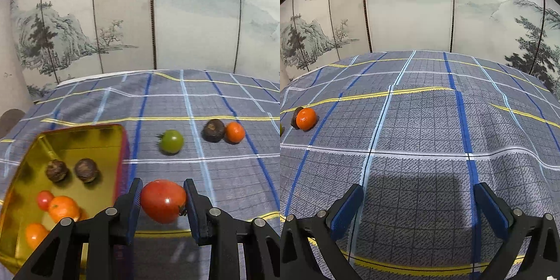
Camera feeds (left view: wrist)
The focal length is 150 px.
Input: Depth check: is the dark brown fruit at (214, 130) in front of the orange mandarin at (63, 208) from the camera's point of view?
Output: No
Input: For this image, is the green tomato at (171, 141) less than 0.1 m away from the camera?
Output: No
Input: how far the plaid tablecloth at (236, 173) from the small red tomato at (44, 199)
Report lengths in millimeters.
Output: roughly 275 mm
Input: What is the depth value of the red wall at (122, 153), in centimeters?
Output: I'd say 18.2 cm.
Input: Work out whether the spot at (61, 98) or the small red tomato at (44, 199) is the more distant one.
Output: The spot at (61, 98) is the farther one.
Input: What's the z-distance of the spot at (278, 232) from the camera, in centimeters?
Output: It's about 10.4 cm away.
